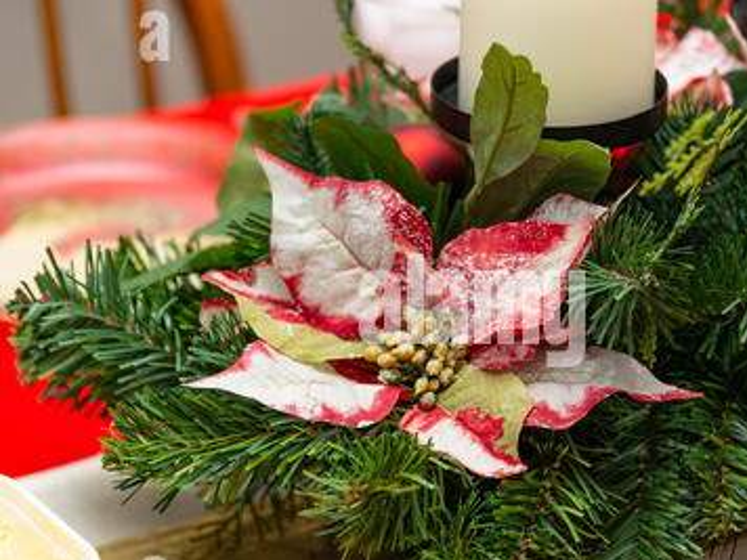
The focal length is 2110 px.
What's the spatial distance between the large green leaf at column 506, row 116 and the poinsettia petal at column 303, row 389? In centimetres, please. Measured point to point, the large green leaf at column 506, row 116 and the poinsettia petal at column 303, row 389 are 13.2 cm apart.
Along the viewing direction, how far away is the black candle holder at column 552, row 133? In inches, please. From where the picture was taken, the black candle holder at column 552, row 133 is about 33.6 in away.
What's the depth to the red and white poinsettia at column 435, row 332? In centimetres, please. The red and white poinsettia at column 435, row 332 sits 83.9 cm from the camera.
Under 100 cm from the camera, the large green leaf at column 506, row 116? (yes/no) yes
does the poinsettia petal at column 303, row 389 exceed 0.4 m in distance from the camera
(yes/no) yes
